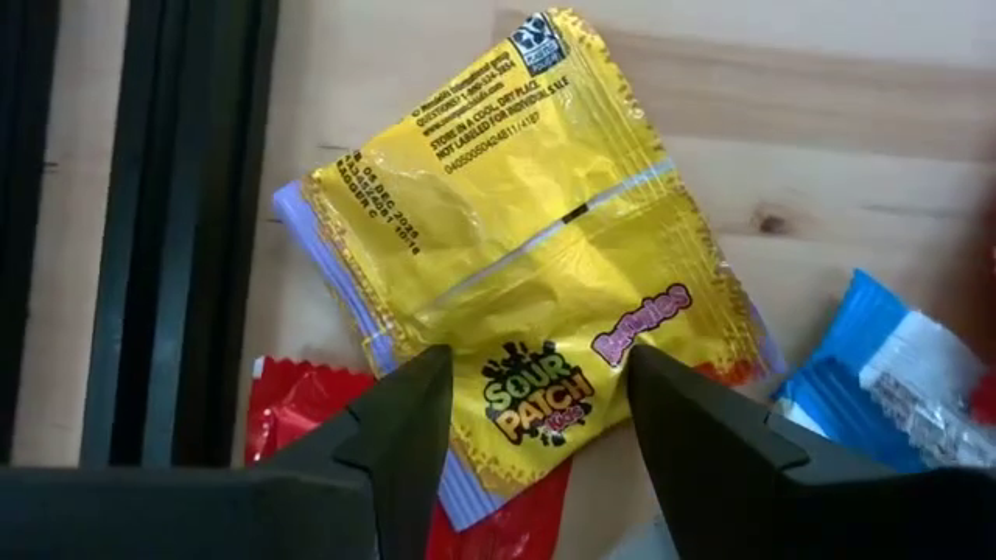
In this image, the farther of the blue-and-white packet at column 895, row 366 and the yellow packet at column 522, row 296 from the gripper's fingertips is the blue-and-white packet.
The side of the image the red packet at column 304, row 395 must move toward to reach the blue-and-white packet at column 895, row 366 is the right.
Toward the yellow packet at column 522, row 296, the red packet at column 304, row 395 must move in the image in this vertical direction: up.
